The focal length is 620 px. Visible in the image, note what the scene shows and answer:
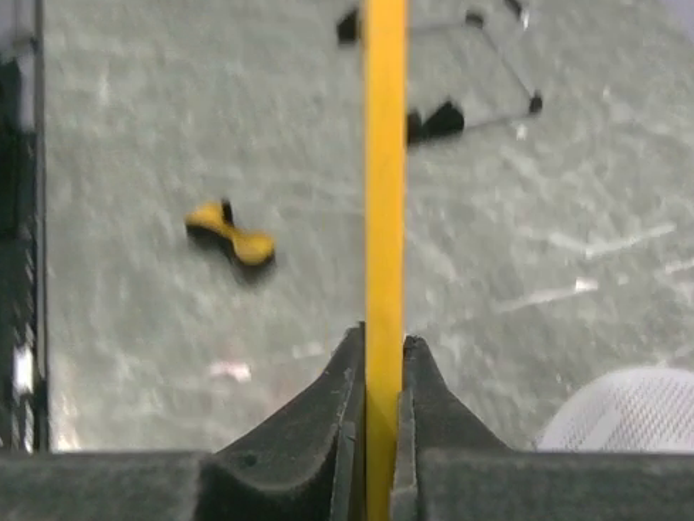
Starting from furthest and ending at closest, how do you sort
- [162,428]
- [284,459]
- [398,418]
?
[162,428] > [398,418] > [284,459]

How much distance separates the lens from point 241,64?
63.2 cm

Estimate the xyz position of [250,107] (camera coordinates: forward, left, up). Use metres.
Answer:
(0.600, 0.089, 0.145)

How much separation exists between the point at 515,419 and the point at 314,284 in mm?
187

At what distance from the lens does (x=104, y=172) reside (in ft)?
1.819

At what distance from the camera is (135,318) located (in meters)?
0.479

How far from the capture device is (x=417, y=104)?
1.993 feet

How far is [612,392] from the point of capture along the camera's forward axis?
38.0 centimetres

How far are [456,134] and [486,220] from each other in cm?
10.4

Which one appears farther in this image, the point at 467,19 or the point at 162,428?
the point at 467,19

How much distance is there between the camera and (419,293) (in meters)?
0.494

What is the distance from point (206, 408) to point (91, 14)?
1.473ft

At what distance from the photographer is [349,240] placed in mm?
521

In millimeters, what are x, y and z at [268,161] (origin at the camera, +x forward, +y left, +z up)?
(565, 68, 89)

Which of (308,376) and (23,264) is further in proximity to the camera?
(23,264)

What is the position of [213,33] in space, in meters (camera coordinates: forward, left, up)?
(0.655, 0.135, 0.233)

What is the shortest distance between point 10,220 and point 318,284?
9.72 inches

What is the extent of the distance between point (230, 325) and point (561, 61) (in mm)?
450

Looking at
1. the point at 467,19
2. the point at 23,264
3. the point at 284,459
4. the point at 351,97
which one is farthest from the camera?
the point at 467,19

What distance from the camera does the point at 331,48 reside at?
2.120ft

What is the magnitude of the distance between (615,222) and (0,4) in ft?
2.106

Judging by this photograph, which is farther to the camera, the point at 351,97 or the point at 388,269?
the point at 351,97

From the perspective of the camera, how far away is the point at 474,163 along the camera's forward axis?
56.8cm
